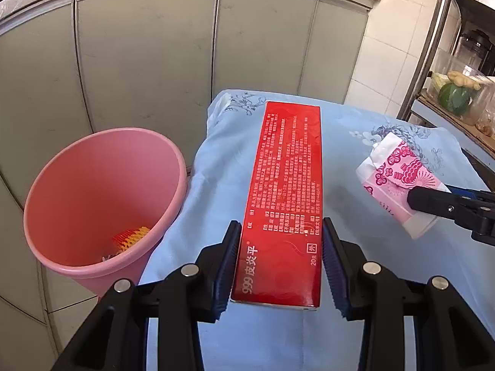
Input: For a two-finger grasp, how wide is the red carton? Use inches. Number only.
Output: 1.5
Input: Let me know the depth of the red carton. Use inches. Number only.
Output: 4.1
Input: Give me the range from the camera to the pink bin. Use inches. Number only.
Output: 11.8
